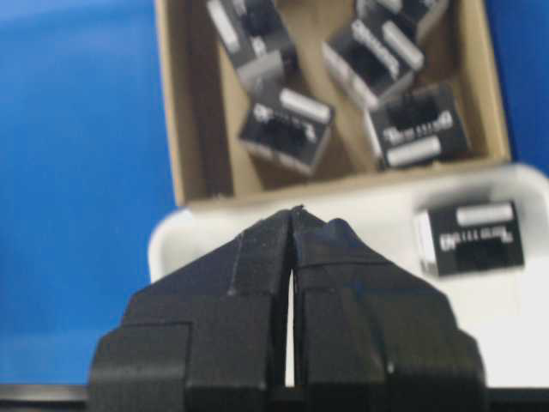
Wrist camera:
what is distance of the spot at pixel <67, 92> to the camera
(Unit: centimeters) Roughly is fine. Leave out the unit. 45
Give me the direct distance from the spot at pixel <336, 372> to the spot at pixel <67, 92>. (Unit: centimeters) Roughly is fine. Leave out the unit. 43
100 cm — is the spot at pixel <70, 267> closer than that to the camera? yes
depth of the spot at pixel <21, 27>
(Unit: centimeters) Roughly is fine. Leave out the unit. 47
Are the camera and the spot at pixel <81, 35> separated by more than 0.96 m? no
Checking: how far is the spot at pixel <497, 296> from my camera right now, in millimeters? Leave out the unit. 413
